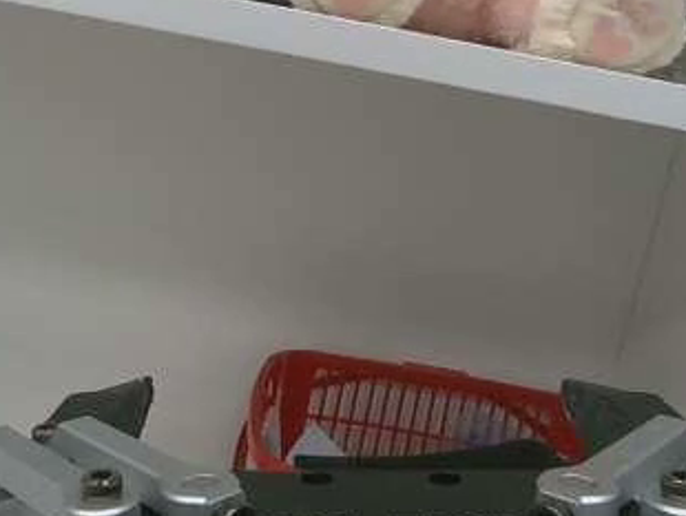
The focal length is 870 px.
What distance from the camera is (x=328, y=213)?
0.597m

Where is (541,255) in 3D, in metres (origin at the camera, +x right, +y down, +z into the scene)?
(0.138, -0.002, 0.612)

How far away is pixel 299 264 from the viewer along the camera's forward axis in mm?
606

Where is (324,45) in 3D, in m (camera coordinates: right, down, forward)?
(-0.008, -0.084, 0.336)

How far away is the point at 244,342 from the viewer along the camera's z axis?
62.0cm

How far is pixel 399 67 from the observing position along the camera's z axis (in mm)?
339

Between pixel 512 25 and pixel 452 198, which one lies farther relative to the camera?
pixel 452 198

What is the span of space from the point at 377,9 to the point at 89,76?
0.878 ft

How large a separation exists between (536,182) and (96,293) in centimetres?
31.6

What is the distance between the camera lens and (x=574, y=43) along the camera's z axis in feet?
1.254

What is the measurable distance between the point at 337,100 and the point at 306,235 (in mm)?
96

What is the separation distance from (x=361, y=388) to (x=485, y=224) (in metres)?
0.145

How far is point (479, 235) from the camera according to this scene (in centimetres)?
60.6

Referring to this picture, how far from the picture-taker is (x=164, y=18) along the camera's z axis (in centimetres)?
33.0

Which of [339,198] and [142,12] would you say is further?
[339,198]

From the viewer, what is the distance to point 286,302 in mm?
614

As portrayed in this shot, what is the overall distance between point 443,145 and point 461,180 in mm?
28

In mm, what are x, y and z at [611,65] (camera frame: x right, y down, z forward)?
(121, -87, 387)

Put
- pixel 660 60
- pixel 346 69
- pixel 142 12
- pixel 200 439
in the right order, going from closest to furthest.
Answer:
pixel 142 12 → pixel 660 60 → pixel 346 69 → pixel 200 439

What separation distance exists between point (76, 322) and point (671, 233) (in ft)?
1.357

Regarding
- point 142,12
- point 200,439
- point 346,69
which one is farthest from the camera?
point 200,439

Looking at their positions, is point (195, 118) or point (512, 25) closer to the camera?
point (512, 25)

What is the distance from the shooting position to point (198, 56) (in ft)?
1.851
